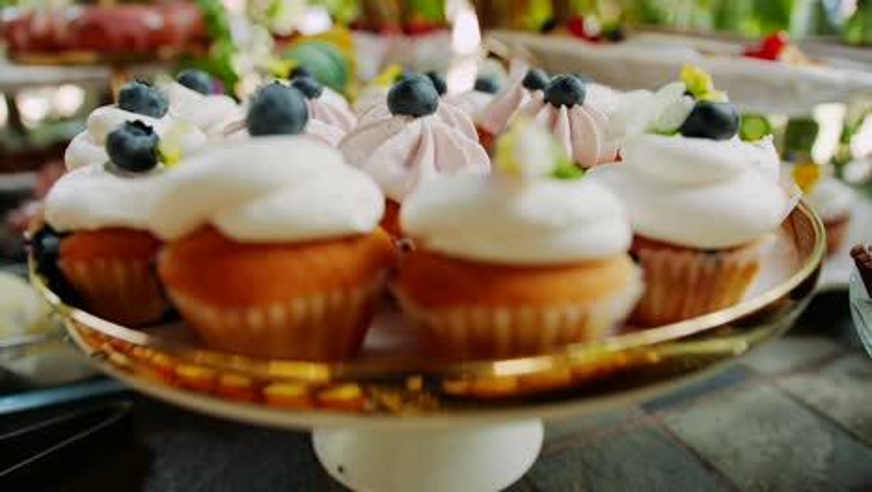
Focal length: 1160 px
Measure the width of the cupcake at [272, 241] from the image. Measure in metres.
0.068

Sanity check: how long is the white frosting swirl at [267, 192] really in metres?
0.065

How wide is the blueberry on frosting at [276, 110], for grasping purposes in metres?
0.017

